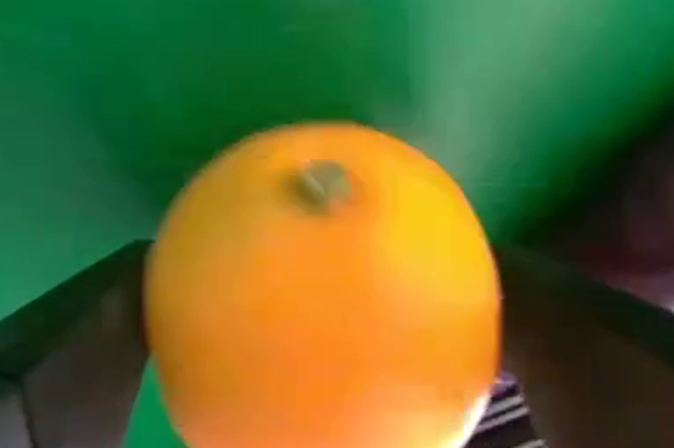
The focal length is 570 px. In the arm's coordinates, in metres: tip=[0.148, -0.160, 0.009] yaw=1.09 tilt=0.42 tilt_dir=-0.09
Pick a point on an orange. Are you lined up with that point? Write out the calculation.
Orange: at (321, 296)
Going straight down, the gripper lands at: (305, 196)
Error right in the image ≈ -0.008 m (measured in the arm's xy plane; from this camera angle, the point appears right of the landing spot)
Error up in the image ≈ 0.023 m (measured in the arm's xy plane; from this camera angle, the point appears below the landing spot)
Image right, in the arm's axes = (cos(yaw), sin(yaw)) = (cos(1.09), sin(1.09)) = (0.462, 0.887)
Image up, in the arm's axes = (-sin(yaw), cos(yaw)) = (-0.887, 0.462)
Move = error right × image right + error up × image up = -0.008 × (0.462, 0.887) + 0.023 × (-0.887, 0.462) = (-0.024, 0.004) m
Goal = tip + move = (0.148, -0.160) + (-0.024, 0.004) = (0.124, -0.156) m
Length of the move = √((-0.024)² + 0.004²) = 0.024 m
Lined up (within 0.02 m)? 0.024 ≥ 0.02, so no
